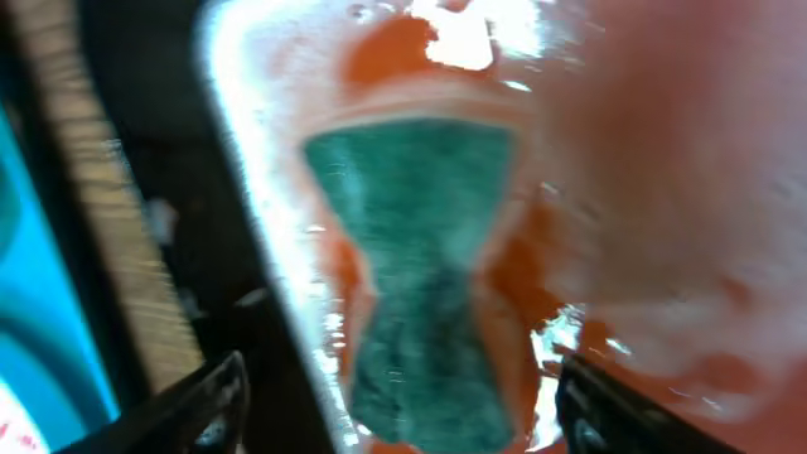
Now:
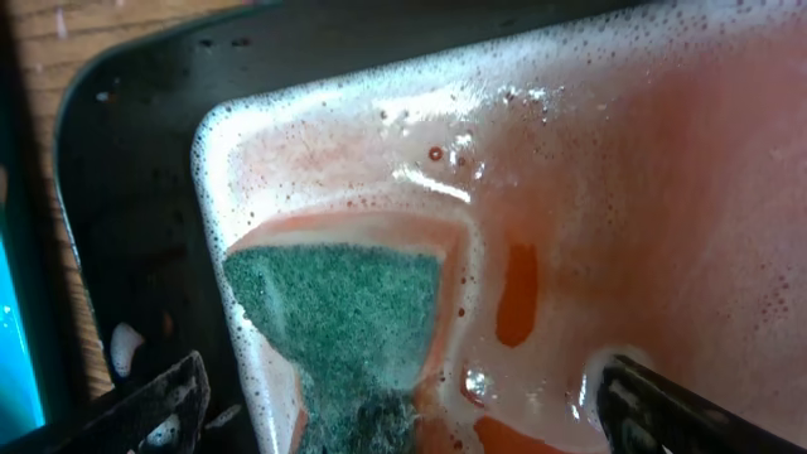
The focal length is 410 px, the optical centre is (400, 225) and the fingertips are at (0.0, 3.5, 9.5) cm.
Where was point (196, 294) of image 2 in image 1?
[212, 183]
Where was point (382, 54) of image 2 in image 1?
out of view
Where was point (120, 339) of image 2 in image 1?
[159, 212]
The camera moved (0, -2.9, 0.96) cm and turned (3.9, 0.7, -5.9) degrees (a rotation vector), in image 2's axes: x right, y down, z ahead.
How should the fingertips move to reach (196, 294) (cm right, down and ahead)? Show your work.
In image 1: (212, 183)
Lens distortion: small
Without the rotation = (212, 183) rotated by (-3.9, -0.7, 5.9) degrees = (211, 192)
Parallax in y = 192 - 294 = -102 px
Pixels from centre = 192 - 225 = -33 px
Depth = (focal length * move down - pixels from centre * move ahead) / parallax = (410 * (-2.9) - (-33) * 0.96) / (-102) = (-1189 - (-31.68)) / (-102) = -1157.32 / (-102) = 11.3 cm
Right of the camera = (x - centre x) * depth / focal length = (196 - 400) * 11.3 / 410 = -5.6 cm
Down from the camera = (y - centre y) * depth / focal length = (294 - 225) * 11.3 / 410 = 1.9 cm
From the fingertips = (right, down, depth) - fingertips = (-5.6, 1.9, 11.3) - (0.0, 3.5, 9.5) = (-5.6, -1.6, 1.8) cm
Between the fingers? no
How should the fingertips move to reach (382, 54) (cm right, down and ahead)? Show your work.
In image 1: out of view, so can't triangulate
Depth ≈ 8.9 cm
Right of the camera = (x - centre x) * depth / focal length = (382 - 400) * 8.9 / 410 = -0.4 cm
Down from the camera = (y - centre y) * depth / focal length = (54 - 225) * 8.9 / 410 = -3.7 cm
From the fingertips = (right, down, depth) - fingertips = (-0.4, -3.7, 8.9) - (0.0, 3.5, 9.5) = (-0.4, -7.2, -0.6) cm
Between the fingers? no
